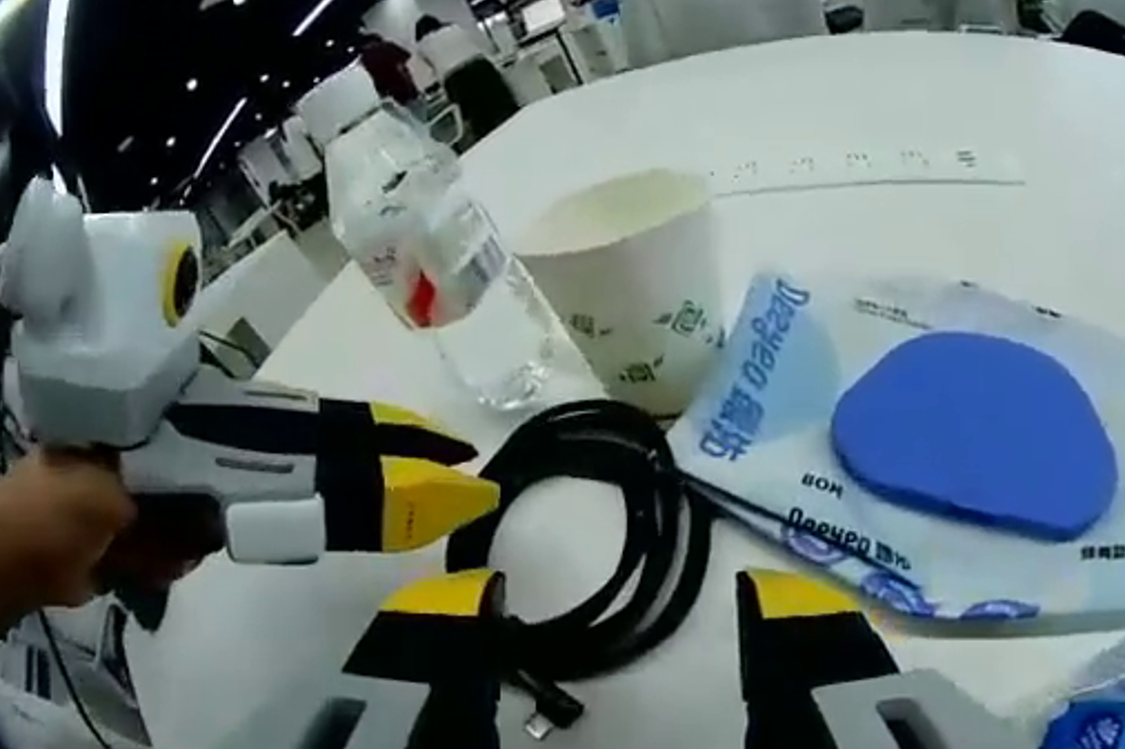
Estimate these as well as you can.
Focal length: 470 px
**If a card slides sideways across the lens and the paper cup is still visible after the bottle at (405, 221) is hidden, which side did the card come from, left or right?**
Left.

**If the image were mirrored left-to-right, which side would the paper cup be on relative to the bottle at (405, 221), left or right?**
Left.

